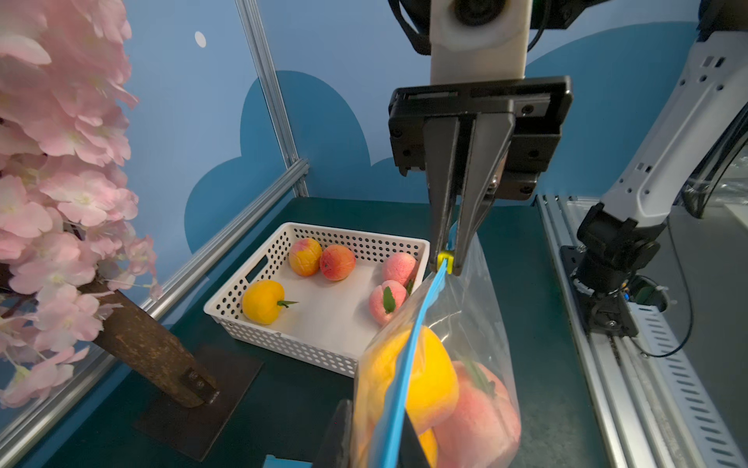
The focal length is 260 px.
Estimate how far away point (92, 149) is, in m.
0.183
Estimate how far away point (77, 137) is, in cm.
17.6
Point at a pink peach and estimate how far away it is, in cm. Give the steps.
Pixel: (398, 268)
Edges: (384, 262), (414, 272)
Size in pixels = √((414 - 384)² + (272 - 262)²) = 32 px
Physical size ≈ 6.0 cm
Distance = focal length · physical size / size in pixels = 260 · 6.0 / 32 = 48.8 cm
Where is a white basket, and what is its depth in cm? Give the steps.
Pixel: (323, 332)
Edges: (292, 356), (334, 228)
Size in pixels = √((334 - 292)² + (356 - 228)²) = 135 px
Physical size ≈ 25.4 cm
Distance = focal length · physical size / size in pixels = 260 · 25.4 / 135 = 48.9 cm
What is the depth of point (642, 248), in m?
0.372
